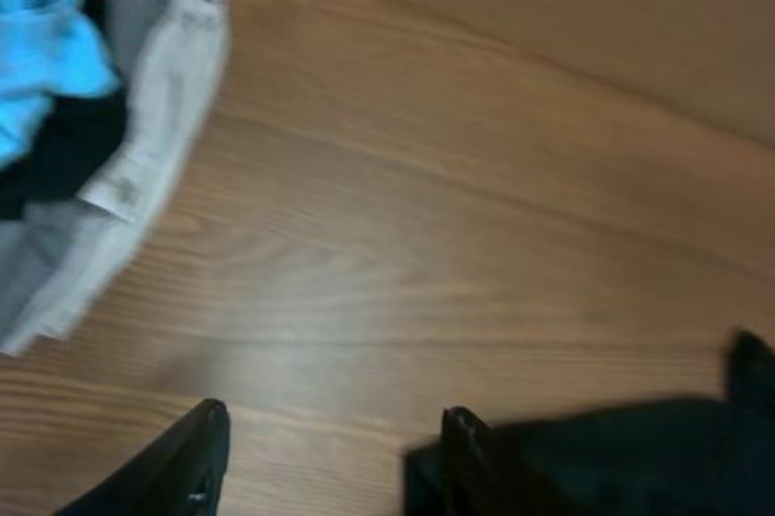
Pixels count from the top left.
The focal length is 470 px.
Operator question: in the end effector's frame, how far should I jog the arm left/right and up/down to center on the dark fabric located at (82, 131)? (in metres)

0.129 metres left, 0.027 metres up

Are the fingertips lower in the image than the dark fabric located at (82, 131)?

Yes

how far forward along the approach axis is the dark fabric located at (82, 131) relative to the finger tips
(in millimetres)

Around 168 millimetres

